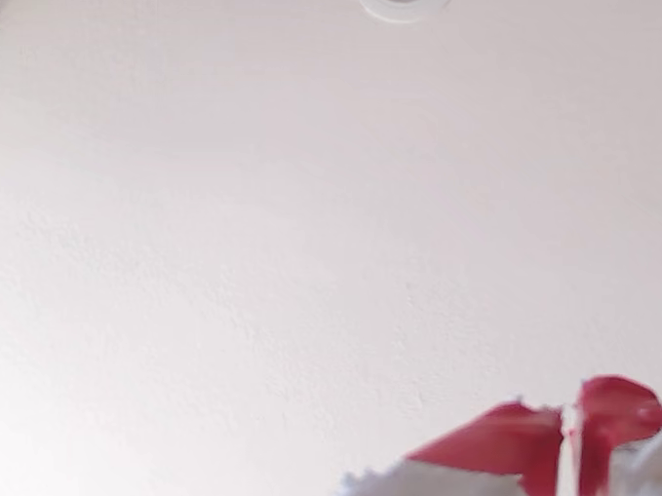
I need to know if the spot at pixel x=637, y=298 is closer than 430 mm to the camera. Return a boolean.
=> false
Not the pixel distance, the real one: how far is the spot at pixel x=637, y=298 from the spot at pixel x=146, y=79?
=> 405 mm
How far into the scene is the spot at pixel x=586, y=285, counting from the camera?
=> 852 mm
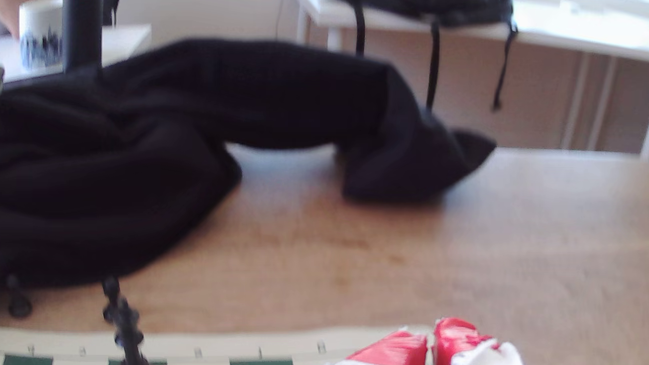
I need to know if the spot at pixel x=381, y=103 is closer than 810 mm to the camera. Return a boolean.
=> true
Not the pixel distance, the real one: how far is the spot at pixel x=79, y=212 from the spot at pixel x=28, y=303?
=> 78 mm
How far into the scene is the spot at pixel x=28, y=303, counting from the camera?
=> 357 mm
